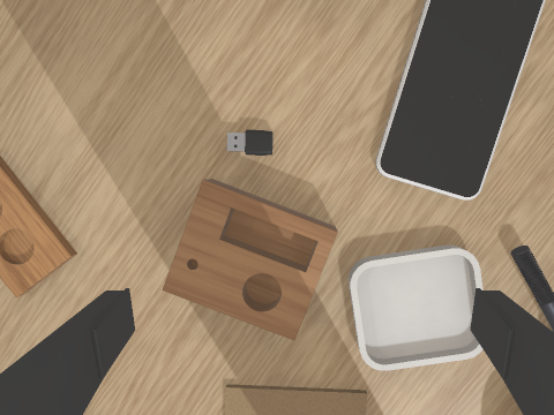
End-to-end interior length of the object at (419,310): 8cm
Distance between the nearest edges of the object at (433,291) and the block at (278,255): 2cm
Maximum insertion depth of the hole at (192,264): 1cm
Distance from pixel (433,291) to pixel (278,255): 11cm
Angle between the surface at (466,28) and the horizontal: 0°
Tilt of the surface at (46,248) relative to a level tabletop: 0°
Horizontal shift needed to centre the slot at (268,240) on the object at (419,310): 11cm
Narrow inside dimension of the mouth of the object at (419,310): 7cm
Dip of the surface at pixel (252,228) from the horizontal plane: 0°
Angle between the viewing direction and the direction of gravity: 6°
